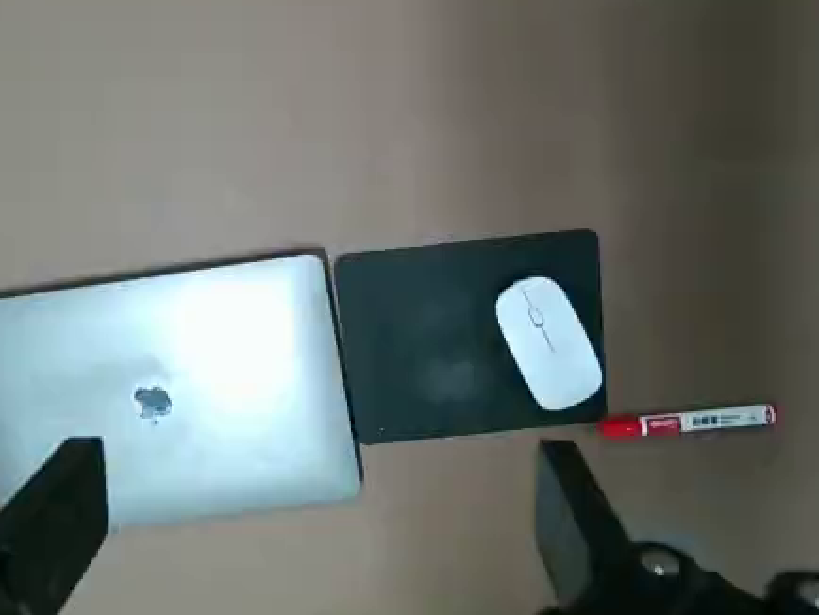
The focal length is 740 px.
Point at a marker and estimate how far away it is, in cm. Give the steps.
Position in the image: (763, 414)
Edge pixels: (599, 429), (775, 414)
Size in the image = sqrt((775 - 599)**2 + (429 - 414)**2) = 177 px
True size ~ 14.5 cm
Distance = focal length * true size / size in the image = 740 * 14.5 / 177 = 60.6 cm
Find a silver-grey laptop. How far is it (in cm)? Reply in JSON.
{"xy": [200, 372], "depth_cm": 58.3}
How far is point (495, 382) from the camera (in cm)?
58.9
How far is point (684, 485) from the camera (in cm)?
61.1
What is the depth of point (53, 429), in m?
0.59
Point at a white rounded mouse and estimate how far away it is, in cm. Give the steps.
Position in the image: (553, 351)
Edge pixels: (519, 282), (577, 403)
Size in the image = sqrt((577 - 519)**2 + (403 - 282)**2) = 134 px
True size ~ 11.0 cm
Distance = focal length * true size / size in the image = 740 * 11.0 / 134 = 60.7 cm
